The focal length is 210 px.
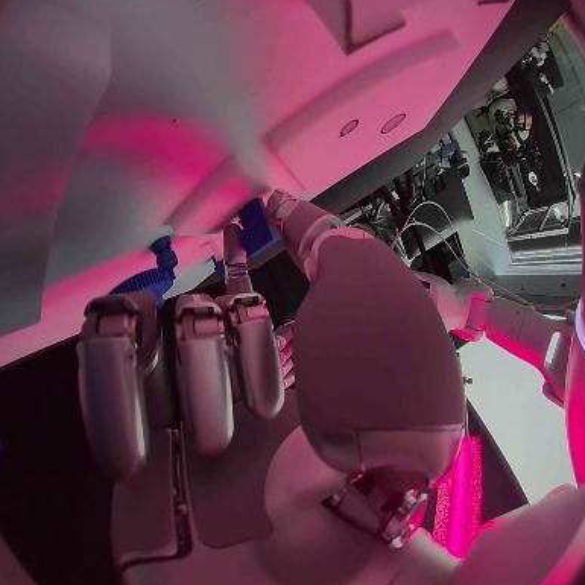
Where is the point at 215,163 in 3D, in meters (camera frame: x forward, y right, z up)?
(0.081, -0.035, 0.046)

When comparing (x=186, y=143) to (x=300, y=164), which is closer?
(x=186, y=143)

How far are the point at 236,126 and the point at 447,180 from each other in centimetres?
152.0

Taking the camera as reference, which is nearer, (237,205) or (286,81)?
(286,81)

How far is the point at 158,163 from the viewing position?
0.058 metres

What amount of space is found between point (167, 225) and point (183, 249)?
0.163 feet

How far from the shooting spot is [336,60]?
0.058 m

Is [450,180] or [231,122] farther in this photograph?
[450,180]

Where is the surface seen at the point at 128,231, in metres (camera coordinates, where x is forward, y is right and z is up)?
(0.079, -0.081, 0.023)

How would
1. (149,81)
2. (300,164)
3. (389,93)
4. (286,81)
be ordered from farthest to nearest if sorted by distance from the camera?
(300,164)
(389,93)
(286,81)
(149,81)

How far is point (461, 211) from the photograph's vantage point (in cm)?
103.4

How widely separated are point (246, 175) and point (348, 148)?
0.077 meters

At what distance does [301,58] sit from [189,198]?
0.073 metres

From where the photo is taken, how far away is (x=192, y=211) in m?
0.094

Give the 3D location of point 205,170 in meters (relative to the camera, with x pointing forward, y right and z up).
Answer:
(0.081, -0.039, 0.044)

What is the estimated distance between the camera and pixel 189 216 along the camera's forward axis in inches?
3.75

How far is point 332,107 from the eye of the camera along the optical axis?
0.253 ft

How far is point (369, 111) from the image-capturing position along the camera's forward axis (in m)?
0.091

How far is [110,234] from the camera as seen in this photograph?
0.070 m

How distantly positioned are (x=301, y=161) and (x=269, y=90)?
0.052 meters

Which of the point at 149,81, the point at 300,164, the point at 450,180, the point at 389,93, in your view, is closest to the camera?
the point at 149,81

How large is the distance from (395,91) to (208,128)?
0.096 m

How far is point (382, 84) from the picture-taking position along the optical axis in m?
0.071
